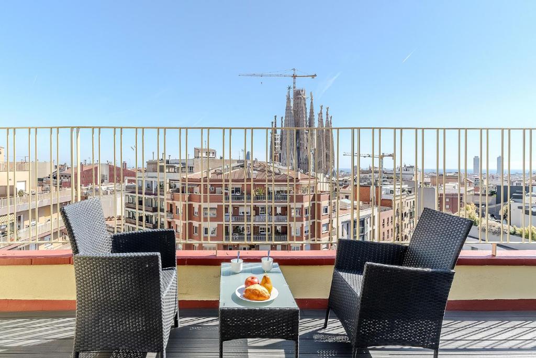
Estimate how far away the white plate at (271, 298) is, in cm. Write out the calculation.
Endpoints: (234, 292), (278, 295)
True span: about 24.0 cm
Span in pixels = sqrt((278 - 234)^2 + (295 - 292)^2) = 44 px
Focal length: about 290 px
Distance = focal length * true span / span in pixels = 290 * 24.0 / 44 = 158.2 cm
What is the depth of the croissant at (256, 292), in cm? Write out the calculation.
Endpoints: (243, 294), (270, 294)
True span: about 14.2 cm
Span in pixels = 270 - 243 = 27 px
Distance = focal length * true span / span in pixels = 290 * 14.2 / 27 = 152.5 cm
